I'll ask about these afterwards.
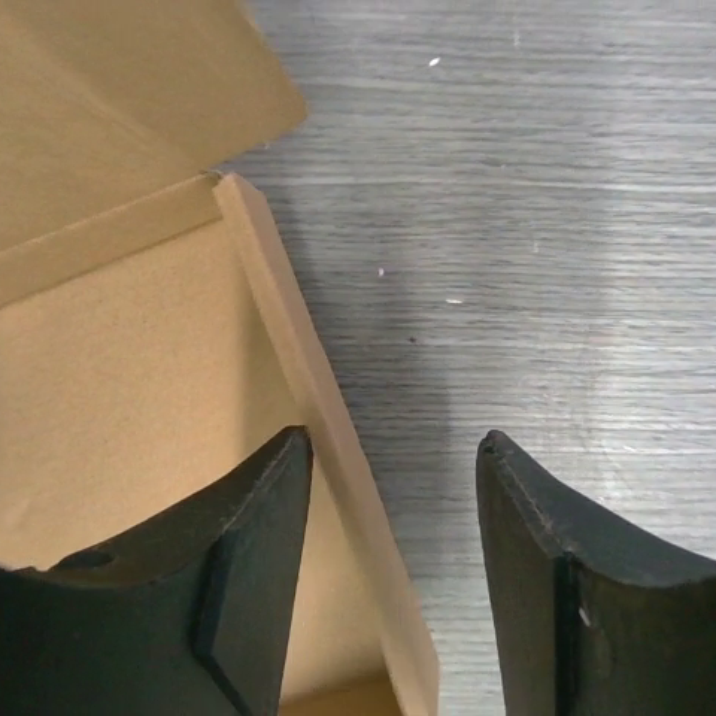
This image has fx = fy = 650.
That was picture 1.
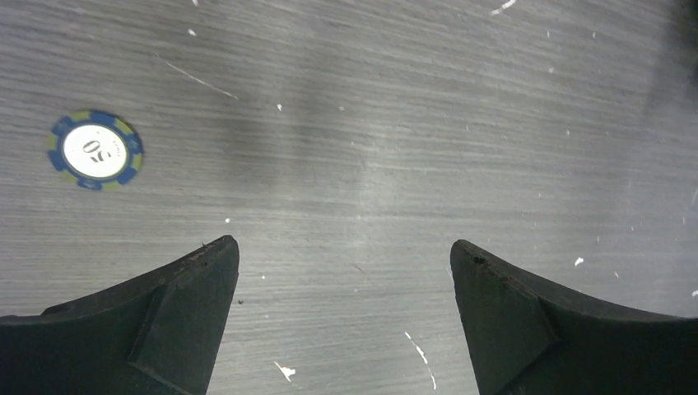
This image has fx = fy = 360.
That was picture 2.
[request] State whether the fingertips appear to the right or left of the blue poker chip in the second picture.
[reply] right
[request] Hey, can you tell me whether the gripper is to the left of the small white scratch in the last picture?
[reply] yes
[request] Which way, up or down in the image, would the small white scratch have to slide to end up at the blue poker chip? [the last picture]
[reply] up
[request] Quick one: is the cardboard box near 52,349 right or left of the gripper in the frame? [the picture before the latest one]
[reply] left
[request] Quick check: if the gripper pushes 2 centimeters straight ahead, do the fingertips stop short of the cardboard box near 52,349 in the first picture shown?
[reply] yes
